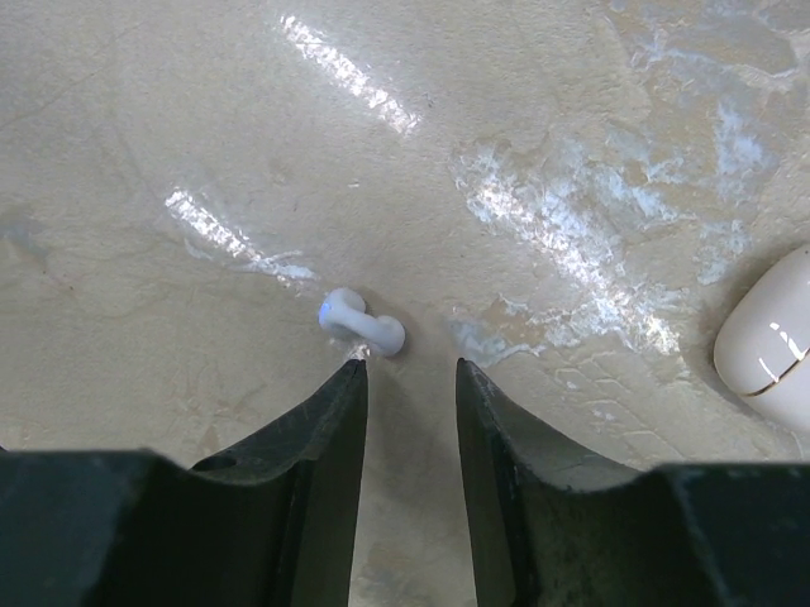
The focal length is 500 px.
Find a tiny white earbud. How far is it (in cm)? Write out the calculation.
Position in the image: (342, 316)
Endpoints: (325, 301), (398, 350)
Apparent size = sqrt((398 - 325)^2 + (350 - 301)^2) = 88 px
True size: about 2.9 cm
Distance from the camera = focal length * true size / apparent size = 500 * 2.9 / 88 = 16.5 cm
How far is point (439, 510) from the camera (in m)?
0.172
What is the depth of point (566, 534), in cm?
5.1
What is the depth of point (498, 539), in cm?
7.3
